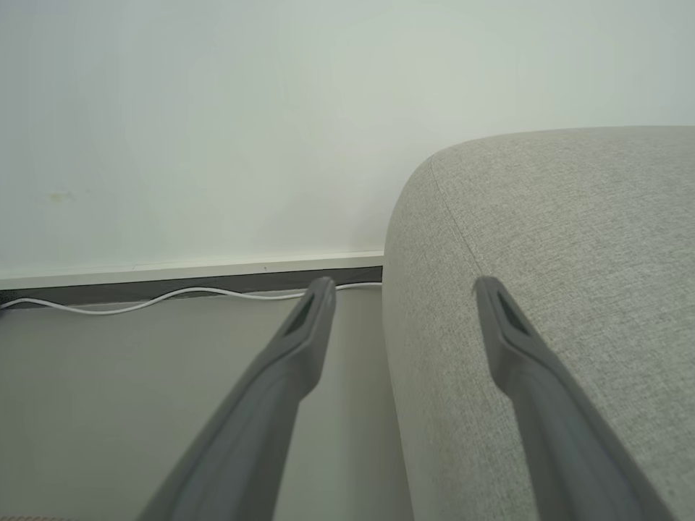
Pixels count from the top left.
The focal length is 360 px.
Q: Depth order question: does the spot at x=342, y=265 come after the spot at x=366, y=32 going away from the camera? Write 1 for yes and 0 for no.
A: 1
Q: Camera-wise, the spot at x=685, y=176 or the spot at x=612, y=98, which is closer? Use a full sentence.
A: When the spot at x=685, y=176 and the spot at x=612, y=98 are compared by distance to the camera, the closer is the spot at x=685, y=176.
Q: Figure out the depth difference between the spot at x=31, y=294 and the closer spot at x=86, y=52
A rough figure will do. Use a full sentence.
A: Relative to the spot at x=86, y=52, the spot at x=31, y=294 is further back by 0.20m.
Q: Find the distance between the spot at x=372, y=160 and the camera. A rough figure will do. Tell me briefly.
A: The camera is separated from the spot at x=372, y=160 by 0.47m.
Q: How far do you reckon the spot at x=372, y=160 is from the spot at x=31, y=294? A rough figure will do. Use a full sentence.
A: The 3D distance between the spot at x=372, y=160 and the spot at x=31, y=294 comes to 0.56m.
